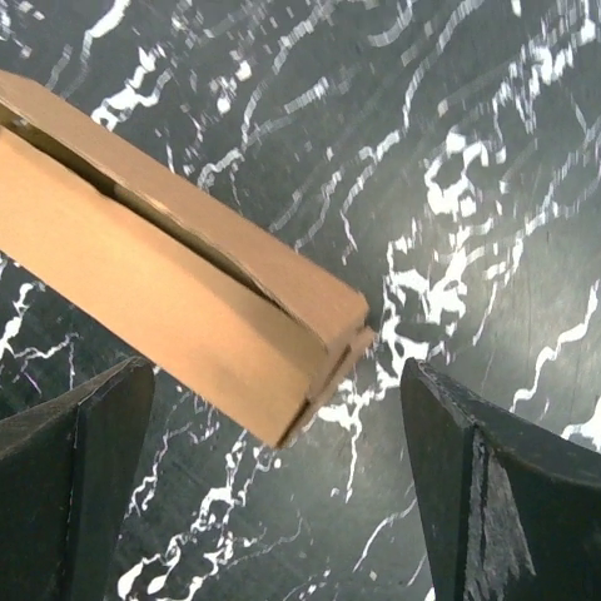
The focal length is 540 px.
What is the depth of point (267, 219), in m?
0.31
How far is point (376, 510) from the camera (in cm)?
29.5
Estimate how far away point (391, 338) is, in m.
0.29
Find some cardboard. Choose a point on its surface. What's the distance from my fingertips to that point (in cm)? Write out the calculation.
Where the fingertips would meet: at (272, 370), depth: about 14.9 cm
Cardboard: at (236, 313), depth: about 21.1 cm
Forward = object depth - fingertip depth = 21.1 - 14.9 = 6.2 cm
Right of the fingertips: about -1.8 cm
Down from the fingertips: about -1.5 cm
Distance = sqrt(forward^2 + right^2 + down^2) = sqrt(6.2^2 + (-1.8)^2 + (-1.5)^2) = 6.6 cm
